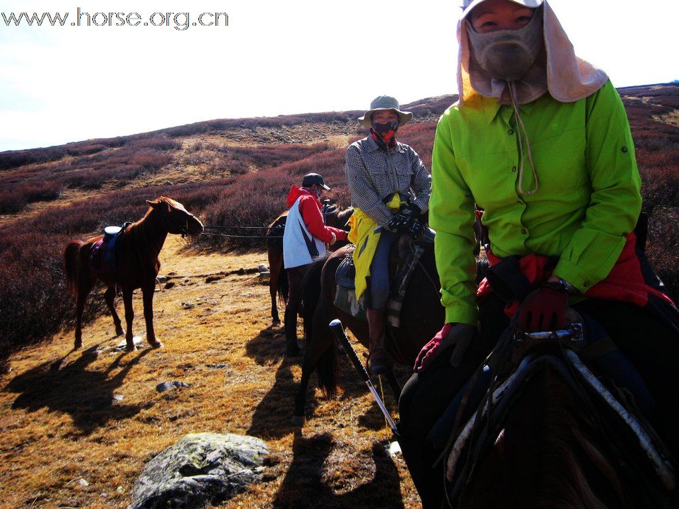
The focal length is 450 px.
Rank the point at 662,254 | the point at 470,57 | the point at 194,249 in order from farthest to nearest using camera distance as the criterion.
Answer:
the point at 194,249 > the point at 662,254 > the point at 470,57

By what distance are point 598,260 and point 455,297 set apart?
20.5 inches

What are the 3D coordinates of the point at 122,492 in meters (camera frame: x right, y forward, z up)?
(-1.67, 3.47, -1.83)

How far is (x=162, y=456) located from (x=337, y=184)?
1359 cm

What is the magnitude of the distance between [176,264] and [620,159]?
1243 centimetres

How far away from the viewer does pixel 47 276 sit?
9.58 meters

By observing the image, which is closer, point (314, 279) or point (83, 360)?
point (314, 279)

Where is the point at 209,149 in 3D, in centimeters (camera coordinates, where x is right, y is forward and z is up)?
(-942, 3253, 760)

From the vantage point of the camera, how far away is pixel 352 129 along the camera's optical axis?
40.1 m

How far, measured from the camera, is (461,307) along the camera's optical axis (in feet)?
5.82

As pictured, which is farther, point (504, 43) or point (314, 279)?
point (314, 279)

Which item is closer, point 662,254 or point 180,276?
point 662,254

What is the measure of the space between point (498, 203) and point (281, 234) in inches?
238

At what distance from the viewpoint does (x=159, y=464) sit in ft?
11.7

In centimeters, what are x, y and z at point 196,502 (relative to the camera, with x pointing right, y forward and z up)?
(-99, 310, -171)

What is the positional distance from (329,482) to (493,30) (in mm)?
3145

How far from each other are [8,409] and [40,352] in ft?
7.12

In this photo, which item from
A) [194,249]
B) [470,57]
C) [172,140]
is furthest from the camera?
[172,140]

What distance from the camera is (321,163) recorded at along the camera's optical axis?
72.7 feet

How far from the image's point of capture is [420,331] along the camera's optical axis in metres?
3.38

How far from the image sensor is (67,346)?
7285mm

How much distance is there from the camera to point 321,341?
430 centimetres

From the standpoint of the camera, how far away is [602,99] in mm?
1529
